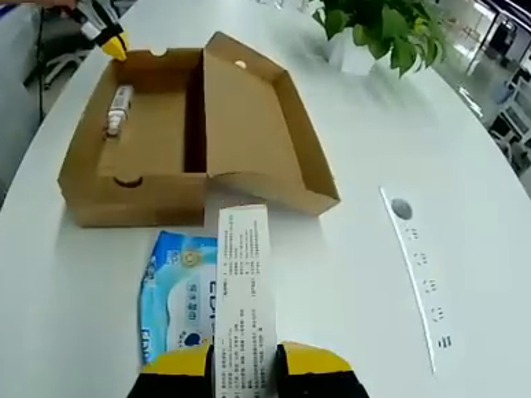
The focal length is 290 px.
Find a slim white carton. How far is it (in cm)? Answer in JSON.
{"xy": [246, 313], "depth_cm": 12.3}
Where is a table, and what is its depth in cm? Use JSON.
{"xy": [383, 306], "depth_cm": 31.0}
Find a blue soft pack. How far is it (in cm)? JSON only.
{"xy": [180, 299], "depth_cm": 24.7}
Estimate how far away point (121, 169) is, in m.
0.363
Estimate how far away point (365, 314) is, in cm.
30.2
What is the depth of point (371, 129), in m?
0.508
